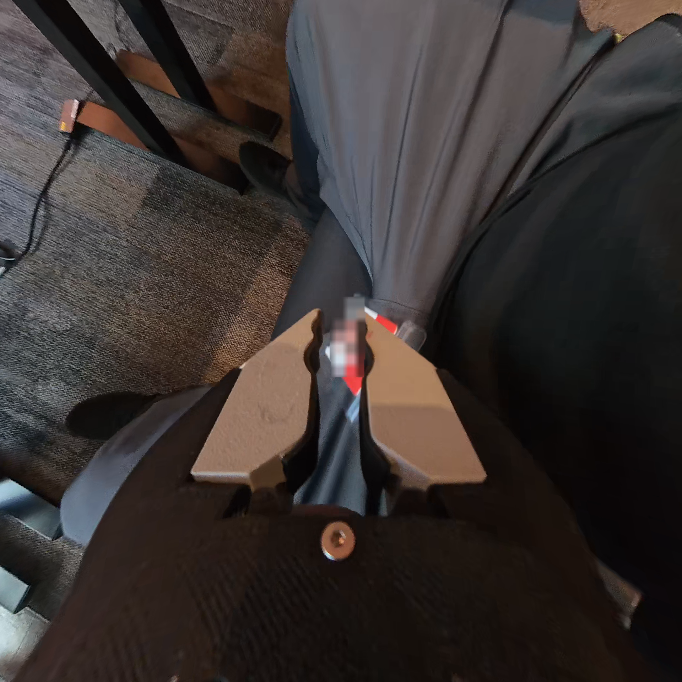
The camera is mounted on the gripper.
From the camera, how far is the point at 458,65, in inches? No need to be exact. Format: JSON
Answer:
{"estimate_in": 7}
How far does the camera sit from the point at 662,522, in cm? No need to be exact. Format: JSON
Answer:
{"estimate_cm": 10}
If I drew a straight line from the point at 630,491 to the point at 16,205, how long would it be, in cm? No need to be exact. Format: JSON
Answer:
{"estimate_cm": 141}
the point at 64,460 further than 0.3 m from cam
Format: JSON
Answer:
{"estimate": true}
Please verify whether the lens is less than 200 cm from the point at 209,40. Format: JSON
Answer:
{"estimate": true}
